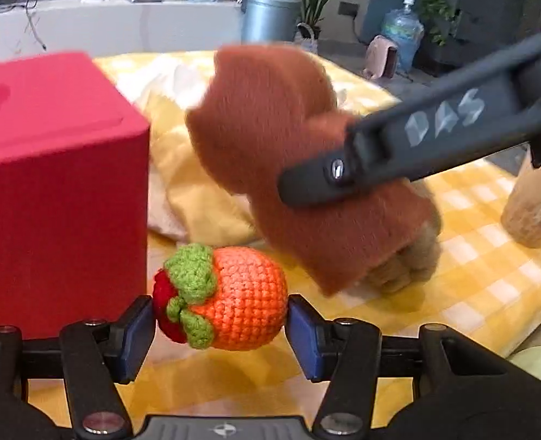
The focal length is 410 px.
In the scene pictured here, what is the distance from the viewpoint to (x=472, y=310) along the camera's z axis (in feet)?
0.872

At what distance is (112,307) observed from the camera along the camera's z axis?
18.0cm

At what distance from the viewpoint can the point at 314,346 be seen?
10.6cm

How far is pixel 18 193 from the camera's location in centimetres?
11.6

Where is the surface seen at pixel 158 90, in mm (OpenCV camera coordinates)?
(-81, -95, 281)

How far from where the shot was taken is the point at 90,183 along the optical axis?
0.133 meters

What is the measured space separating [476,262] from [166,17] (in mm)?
1611

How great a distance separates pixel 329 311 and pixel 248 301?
12.5cm

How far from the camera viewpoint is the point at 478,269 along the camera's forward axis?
11.96 inches

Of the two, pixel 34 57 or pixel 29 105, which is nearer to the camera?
pixel 29 105

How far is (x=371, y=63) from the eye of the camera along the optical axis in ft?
7.141

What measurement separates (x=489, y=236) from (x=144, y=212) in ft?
1.048

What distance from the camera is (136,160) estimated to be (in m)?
0.140

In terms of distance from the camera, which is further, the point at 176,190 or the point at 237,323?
the point at 176,190

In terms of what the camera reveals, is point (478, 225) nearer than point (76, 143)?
No

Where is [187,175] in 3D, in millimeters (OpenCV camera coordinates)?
(-55, -29, 265)

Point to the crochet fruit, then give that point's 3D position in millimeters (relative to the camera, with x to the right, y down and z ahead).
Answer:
(239,302), at (-10, 26, 127)

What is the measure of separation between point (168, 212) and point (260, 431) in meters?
0.217
